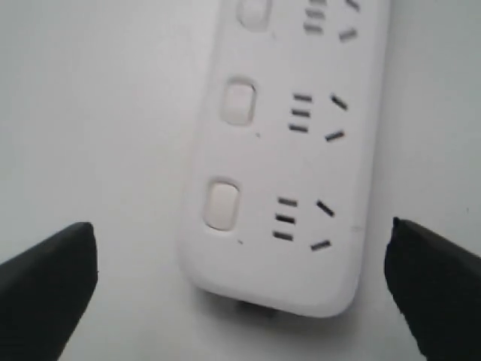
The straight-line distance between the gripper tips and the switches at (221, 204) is 34 mm.
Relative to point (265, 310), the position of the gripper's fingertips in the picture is higher.
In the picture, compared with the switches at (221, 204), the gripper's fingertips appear lower.
